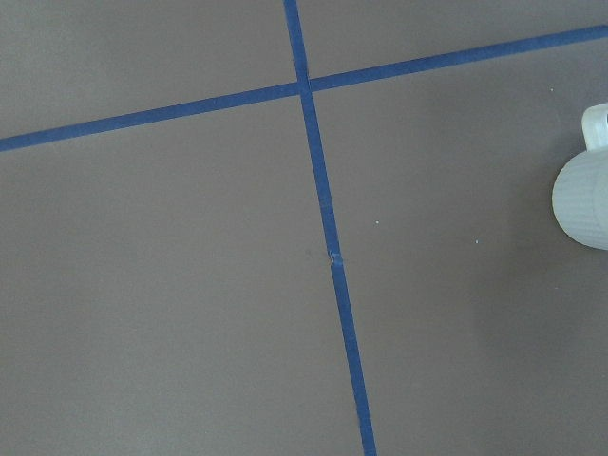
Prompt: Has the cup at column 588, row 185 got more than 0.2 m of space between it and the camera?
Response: yes

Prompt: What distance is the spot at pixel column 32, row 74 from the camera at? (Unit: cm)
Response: 34.8 cm

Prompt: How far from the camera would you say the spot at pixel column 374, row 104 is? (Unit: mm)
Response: 344 mm

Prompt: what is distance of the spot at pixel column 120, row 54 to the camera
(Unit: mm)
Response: 346 mm

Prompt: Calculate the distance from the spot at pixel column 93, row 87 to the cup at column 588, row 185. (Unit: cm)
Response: 37.0 cm

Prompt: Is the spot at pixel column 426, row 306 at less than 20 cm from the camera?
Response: no

